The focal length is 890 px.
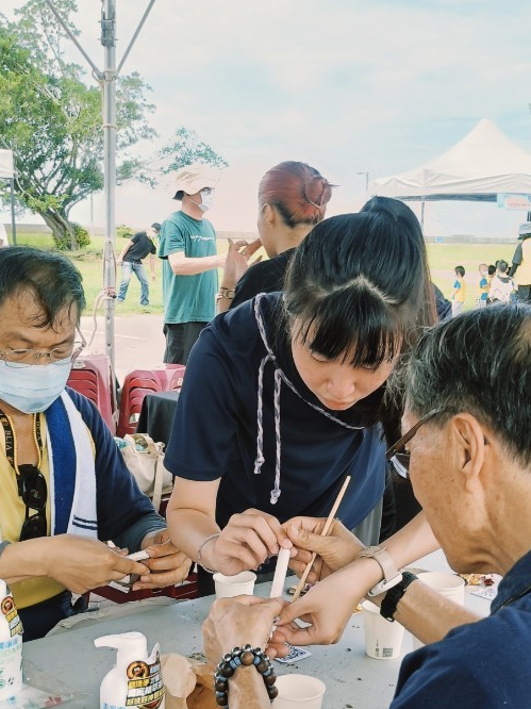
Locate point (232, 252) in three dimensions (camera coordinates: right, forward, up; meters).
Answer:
(-0.20, 5.82, 0.63)

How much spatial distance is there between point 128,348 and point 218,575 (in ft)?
38.9

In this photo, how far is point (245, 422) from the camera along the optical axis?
2.11 m

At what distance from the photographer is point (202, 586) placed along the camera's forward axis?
7.83 feet

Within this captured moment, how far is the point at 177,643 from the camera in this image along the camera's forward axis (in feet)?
5.69

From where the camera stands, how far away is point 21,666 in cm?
154

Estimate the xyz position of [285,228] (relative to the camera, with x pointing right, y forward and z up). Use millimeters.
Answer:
(94, 4103, 556)

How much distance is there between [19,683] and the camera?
1.44 m

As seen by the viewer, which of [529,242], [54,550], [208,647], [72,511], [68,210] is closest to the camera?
[208,647]

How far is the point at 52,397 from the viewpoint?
207cm

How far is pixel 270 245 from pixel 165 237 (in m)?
2.82

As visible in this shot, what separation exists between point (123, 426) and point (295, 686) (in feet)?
14.5

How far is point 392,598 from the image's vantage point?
5.31 ft

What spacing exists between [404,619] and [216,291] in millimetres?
5955

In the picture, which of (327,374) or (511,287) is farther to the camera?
(511,287)

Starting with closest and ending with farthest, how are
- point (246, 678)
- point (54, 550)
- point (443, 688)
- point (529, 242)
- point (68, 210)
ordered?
point (443, 688) < point (246, 678) < point (54, 550) < point (529, 242) < point (68, 210)

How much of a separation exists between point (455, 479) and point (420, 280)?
848 mm

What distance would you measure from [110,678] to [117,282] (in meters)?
5.58

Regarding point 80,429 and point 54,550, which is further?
point 80,429

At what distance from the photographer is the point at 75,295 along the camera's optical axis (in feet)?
6.85

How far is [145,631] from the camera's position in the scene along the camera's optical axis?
1.79 metres

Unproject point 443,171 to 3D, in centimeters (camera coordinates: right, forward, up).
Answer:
(277, 1416, 280)

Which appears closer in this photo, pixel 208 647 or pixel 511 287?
pixel 208 647
